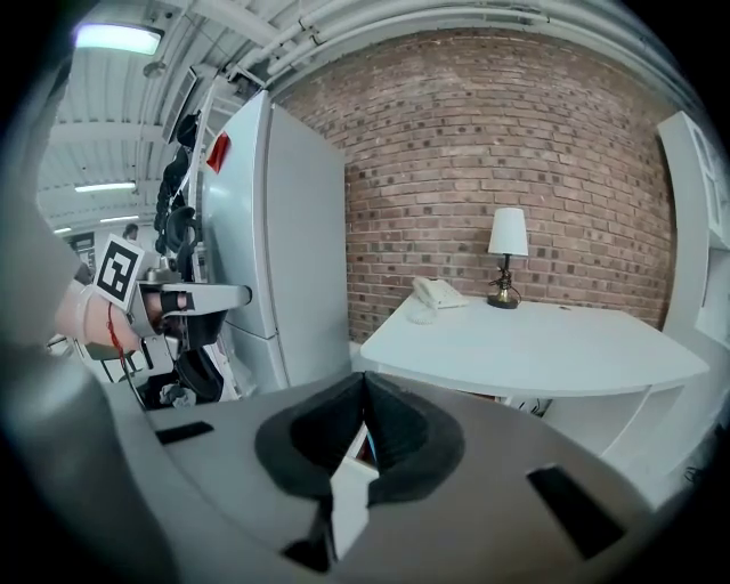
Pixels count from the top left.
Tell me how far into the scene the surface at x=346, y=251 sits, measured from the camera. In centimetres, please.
99.3
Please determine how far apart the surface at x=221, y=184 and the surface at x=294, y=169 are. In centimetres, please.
27.8
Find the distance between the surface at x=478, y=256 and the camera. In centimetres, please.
69.6
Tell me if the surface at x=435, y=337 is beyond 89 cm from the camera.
no
